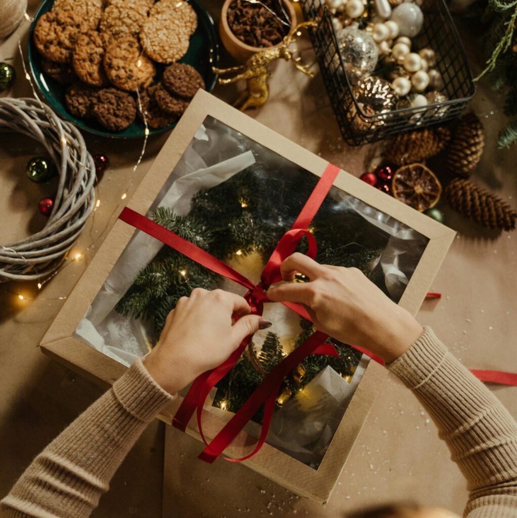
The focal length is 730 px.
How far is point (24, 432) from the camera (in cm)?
92.3
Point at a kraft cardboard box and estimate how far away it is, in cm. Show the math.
Position in the image: (283, 187)
Endpoints: (162, 150), (354, 439)
Span in pixels = √((354 − 162)² + (439 − 150)²) = 347 px
True span ≈ 39.2 cm
Distance = focal length × true span / span in pixels = 730 × 39.2 / 347 = 82.5 cm
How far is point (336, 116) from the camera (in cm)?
100.2
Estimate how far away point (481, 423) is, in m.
0.75
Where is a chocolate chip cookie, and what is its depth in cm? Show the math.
Position in the image: (90, 58)
Endpoints: (90, 30), (91, 84)
Span in pixels = √((91 − 90)² + (84 − 30)²) = 54 px
True span ≈ 6.8 cm
Distance = focal length × true span / span in pixels = 730 × 6.8 / 54 = 91.9 cm
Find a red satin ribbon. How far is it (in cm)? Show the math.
Position in the image: (257, 306)
Endpoints: (228, 460), (330, 164)
Span in pixels = √((330 − 228)² + (460 − 164)²) = 313 px
True span ≈ 34.2 cm
Distance = focal length × true span / span in pixels = 730 × 34.2 / 313 = 79.8 cm
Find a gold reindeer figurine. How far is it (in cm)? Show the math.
Position in the image: (260, 71)
Endpoints: (233, 104), (316, 23)
Span in pixels = √((316 − 233)² + (104 − 23)²) = 116 px
True span ≈ 15.0 cm
Distance = focal length × true span / span in pixels = 730 × 15.0 / 116 = 94.4 cm
